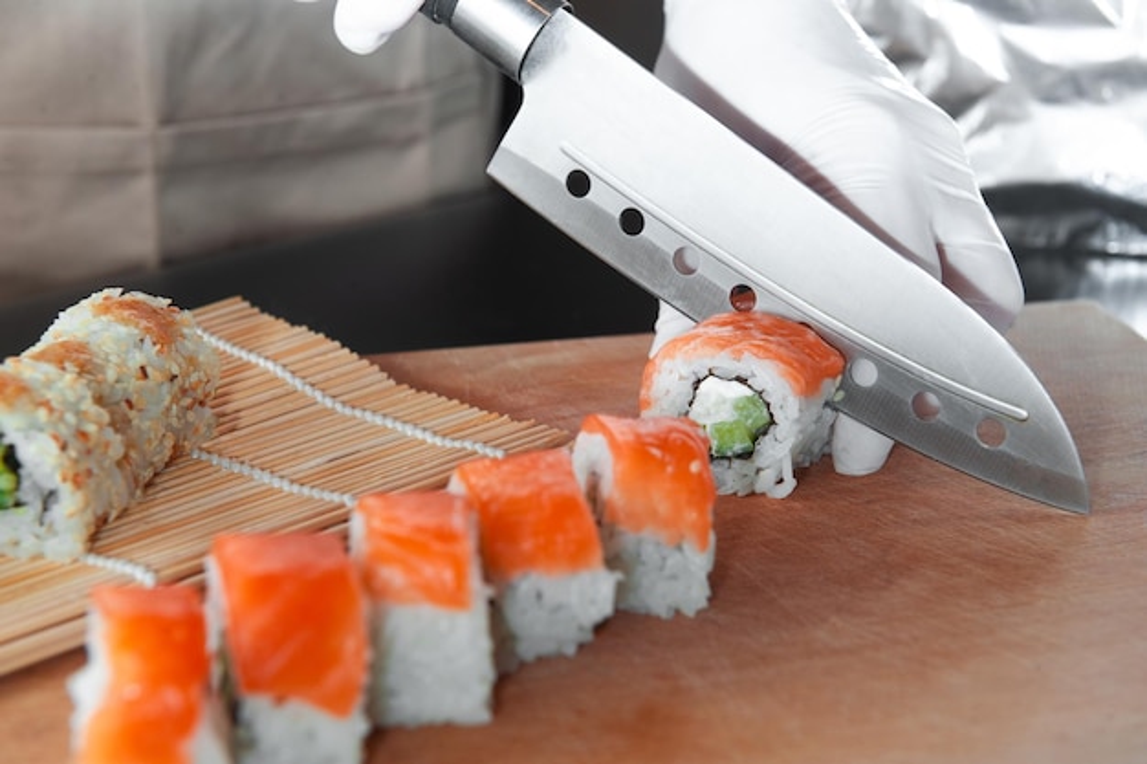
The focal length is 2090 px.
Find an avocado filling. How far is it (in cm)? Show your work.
Location: (730, 416)
Edge pixels: (702, 380), (752, 451)
Span in the image = sqrt((752 - 702)**2 + (451 - 380)**2) = 87 px
Actual span ~ 1.9 cm
Depth = focal length * actual span / span in the image = 2090 * 1.9 / 87 = 45.6 cm
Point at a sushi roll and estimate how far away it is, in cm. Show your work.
Location: (424, 609)
Edge pixels: (407, 493), (442, 722)
Span in the image = sqrt((442 - 407)**2 + (722 - 493)**2) = 232 px
Actual span ~ 4.2 cm
Depth = focal length * actual span / span in the image = 2090 * 4.2 / 232 = 37.8 cm
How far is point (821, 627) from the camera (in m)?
0.42
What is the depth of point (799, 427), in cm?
45.5
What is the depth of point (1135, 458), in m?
0.49
